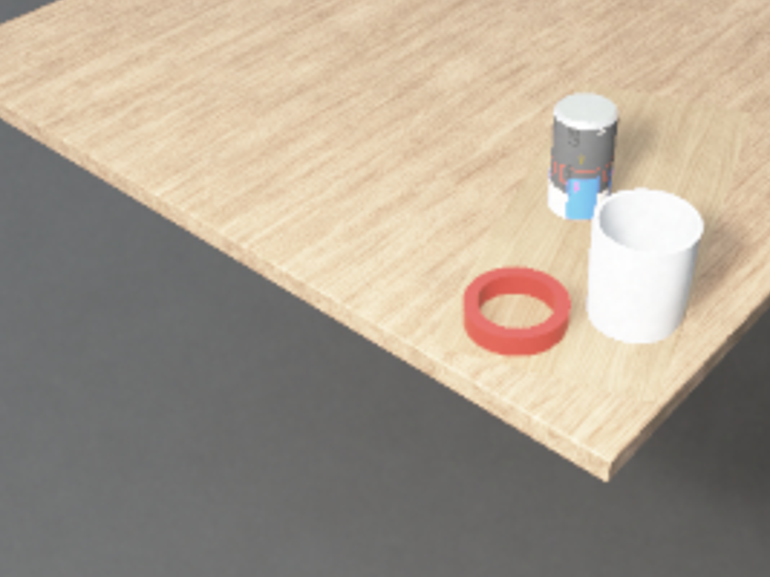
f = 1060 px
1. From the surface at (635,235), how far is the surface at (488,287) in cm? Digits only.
15.1
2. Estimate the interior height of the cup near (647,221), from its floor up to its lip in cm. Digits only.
10.4
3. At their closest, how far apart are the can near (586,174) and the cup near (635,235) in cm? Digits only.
9.6
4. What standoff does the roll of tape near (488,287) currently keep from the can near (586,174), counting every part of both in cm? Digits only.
11.6
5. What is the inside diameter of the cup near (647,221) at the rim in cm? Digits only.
9.1
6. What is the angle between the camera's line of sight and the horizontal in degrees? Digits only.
41
